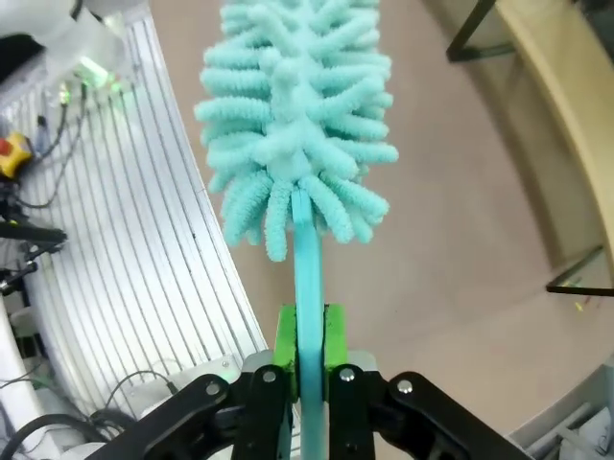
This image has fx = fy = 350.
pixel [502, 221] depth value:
46.0 centimetres.
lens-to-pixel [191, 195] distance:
60.3 centimetres.
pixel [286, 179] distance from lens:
10.7 centimetres.
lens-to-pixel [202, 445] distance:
8.6 centimetres.
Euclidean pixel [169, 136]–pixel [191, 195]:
13.1 centimetres.
